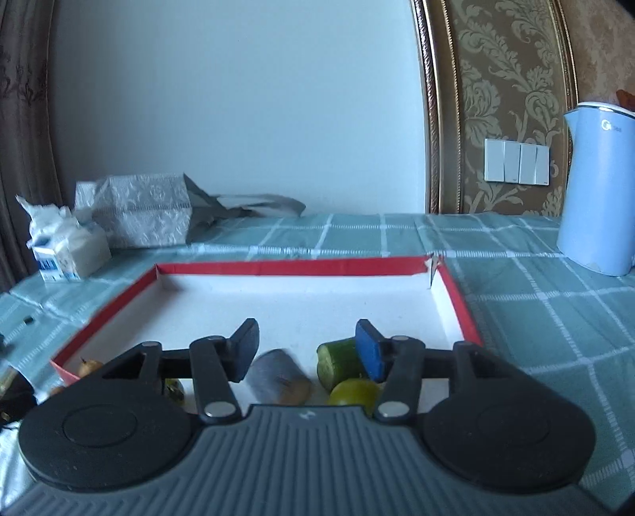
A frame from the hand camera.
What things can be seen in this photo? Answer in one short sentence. A gripper, a red-rimmed white tray holding several round and cylindrical items, a tissue pack, a silvery bag-like item, a light blue jug or kettle, wall switches and a checked cloth are in view.
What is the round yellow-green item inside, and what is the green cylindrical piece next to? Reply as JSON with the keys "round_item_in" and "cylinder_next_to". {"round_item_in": "white tray with a red rim", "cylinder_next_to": "round yellow-green item"}
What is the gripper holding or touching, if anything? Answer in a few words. Nothing that can be seen
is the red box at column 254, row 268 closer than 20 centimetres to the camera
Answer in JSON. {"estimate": false}
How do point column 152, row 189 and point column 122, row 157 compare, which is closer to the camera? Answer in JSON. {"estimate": "point column 152, row 189"}
